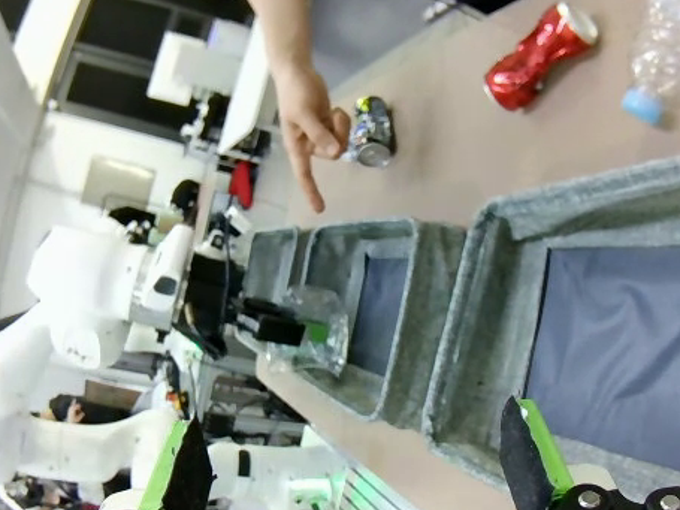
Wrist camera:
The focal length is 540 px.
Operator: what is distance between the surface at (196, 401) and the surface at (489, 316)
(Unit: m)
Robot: About 2.09 m, straight-line.
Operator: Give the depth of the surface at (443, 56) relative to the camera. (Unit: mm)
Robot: 731 mm, roughly.
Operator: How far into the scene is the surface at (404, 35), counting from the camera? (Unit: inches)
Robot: It's about 108 in away.
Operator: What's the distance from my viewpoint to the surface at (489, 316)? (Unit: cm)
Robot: 48 cm or so.
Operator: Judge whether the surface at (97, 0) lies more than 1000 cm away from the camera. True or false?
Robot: False.
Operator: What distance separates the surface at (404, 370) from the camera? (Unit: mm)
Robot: Roughly 536 mm from the viewpoint.
